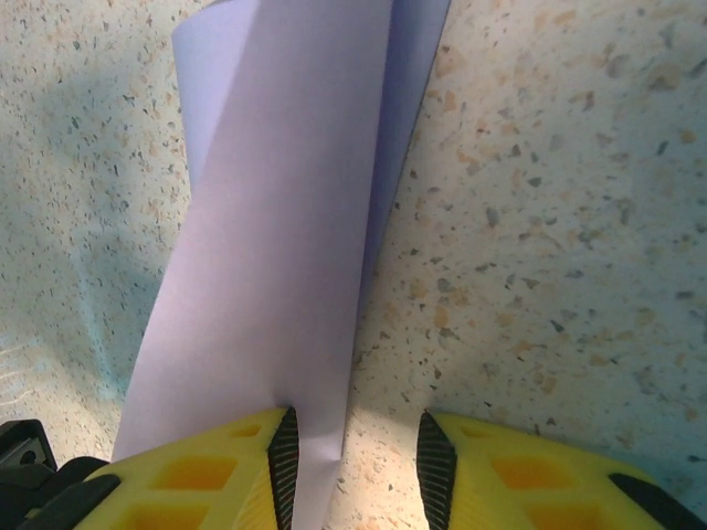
Input: Is pixel 160,215 less than 300 millimetres out from the lens?
Output: Yes
Input: Camera distance of pixel 565,445, in millimetres? A rough figure will do. Digits only.
Output: 73
Input: Say whether pixel 430,508 is located less than 37 millimetres from the camera that shot this.
Output: No
